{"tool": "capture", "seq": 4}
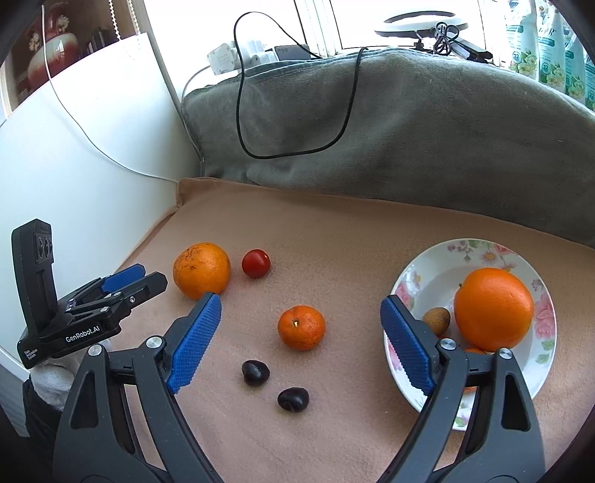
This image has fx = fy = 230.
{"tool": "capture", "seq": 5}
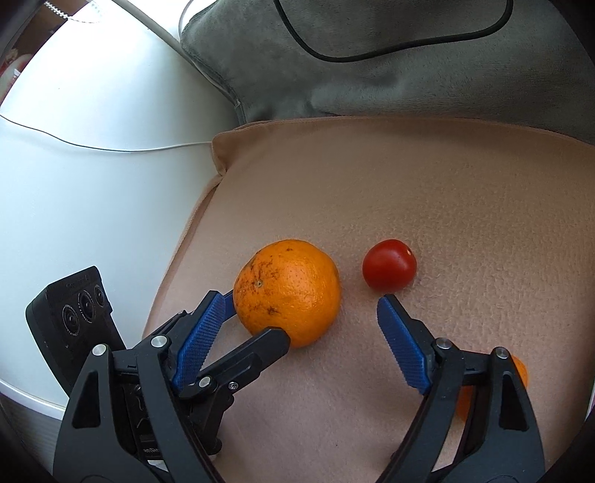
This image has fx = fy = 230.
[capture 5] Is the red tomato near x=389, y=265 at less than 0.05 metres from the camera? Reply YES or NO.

NO

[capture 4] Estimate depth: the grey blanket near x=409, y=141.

Depth: 0.195 metres.

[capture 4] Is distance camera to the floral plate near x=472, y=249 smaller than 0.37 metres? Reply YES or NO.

YES

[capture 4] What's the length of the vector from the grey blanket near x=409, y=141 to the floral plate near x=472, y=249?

I'd say 0.126 metres.

